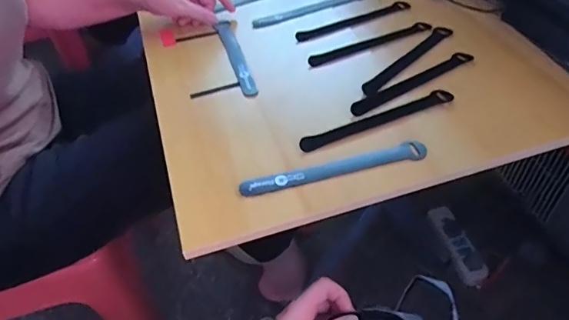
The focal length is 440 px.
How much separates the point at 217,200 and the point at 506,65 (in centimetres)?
44.2

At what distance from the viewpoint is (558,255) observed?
3.202 feet

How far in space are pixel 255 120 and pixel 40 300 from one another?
1.476 ft

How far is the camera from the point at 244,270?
97.8 cm

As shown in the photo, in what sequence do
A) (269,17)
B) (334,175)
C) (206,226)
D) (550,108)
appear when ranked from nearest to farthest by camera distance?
(206,226) → (334,175) → (550,108) → (269,17)

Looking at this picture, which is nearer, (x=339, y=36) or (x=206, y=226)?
(x=206, y=226)

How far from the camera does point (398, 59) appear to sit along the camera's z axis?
2.064ft

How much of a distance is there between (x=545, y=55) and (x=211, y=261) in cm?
73.8

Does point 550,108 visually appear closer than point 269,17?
Yes

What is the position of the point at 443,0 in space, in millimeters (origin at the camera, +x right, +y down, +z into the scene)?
(276, -277, 769)

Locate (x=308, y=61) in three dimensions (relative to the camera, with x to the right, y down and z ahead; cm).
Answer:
(3.4, -13.9, 62.2)

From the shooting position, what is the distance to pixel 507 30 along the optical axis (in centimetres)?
68.4

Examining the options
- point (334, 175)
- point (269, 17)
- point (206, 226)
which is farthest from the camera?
point (269, 17)

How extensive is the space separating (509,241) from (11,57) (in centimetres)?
105.9

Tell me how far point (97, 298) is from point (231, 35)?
48.9 centimetres

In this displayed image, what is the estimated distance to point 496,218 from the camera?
1.086 meters

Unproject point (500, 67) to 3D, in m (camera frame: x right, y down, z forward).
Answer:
(0.294, -0.126, 0.603)

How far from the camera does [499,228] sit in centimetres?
107.5

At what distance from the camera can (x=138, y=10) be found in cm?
74.2

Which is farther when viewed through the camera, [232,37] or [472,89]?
[232,37]

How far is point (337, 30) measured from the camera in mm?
695

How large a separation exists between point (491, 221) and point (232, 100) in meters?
0.813

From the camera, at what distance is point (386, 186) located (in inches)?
17.94
